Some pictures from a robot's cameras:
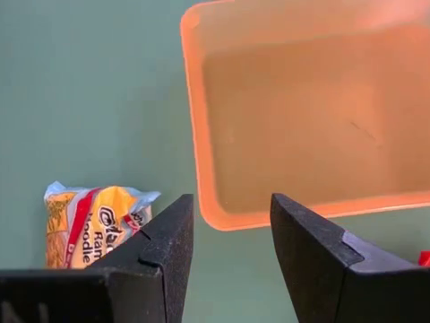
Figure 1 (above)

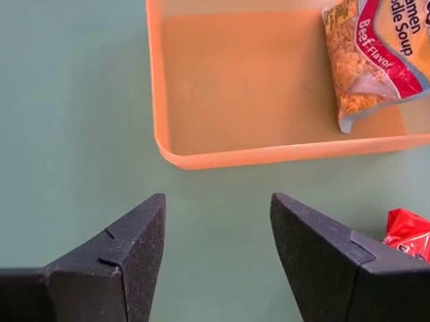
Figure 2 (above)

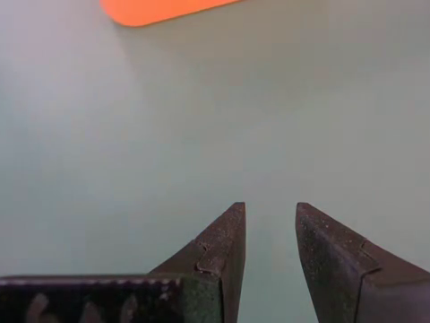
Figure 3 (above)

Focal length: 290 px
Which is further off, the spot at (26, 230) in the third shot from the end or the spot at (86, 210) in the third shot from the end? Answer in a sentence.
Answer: The spot at (26, 230) in the third shot from the end is the farther one.
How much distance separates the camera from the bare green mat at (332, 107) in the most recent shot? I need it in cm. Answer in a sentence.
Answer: The depth is 16.6cm.
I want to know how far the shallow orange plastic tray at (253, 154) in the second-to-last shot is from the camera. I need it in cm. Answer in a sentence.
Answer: I'd say 21.0cm.
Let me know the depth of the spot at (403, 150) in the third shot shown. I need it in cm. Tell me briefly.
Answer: 15.5cm.
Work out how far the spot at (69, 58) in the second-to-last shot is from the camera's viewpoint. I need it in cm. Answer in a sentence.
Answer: Its depth is about 28.0cm.
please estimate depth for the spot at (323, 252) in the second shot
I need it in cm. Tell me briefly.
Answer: 7.4cm or so.
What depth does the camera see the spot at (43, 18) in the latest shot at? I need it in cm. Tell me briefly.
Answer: 19.1cm.
